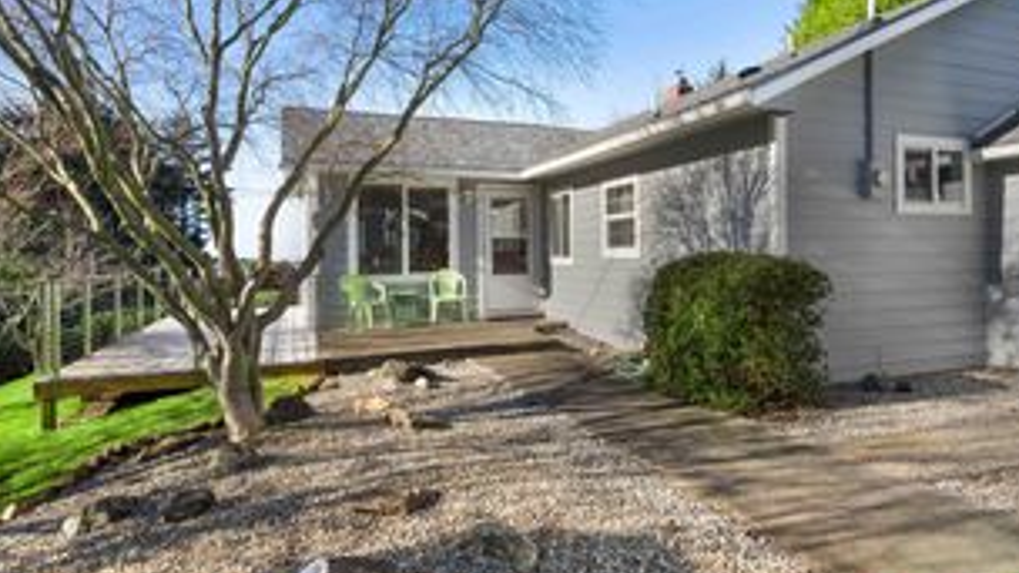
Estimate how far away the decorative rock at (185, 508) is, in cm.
380.3
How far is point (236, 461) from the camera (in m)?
4.691
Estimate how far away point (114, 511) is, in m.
3.825
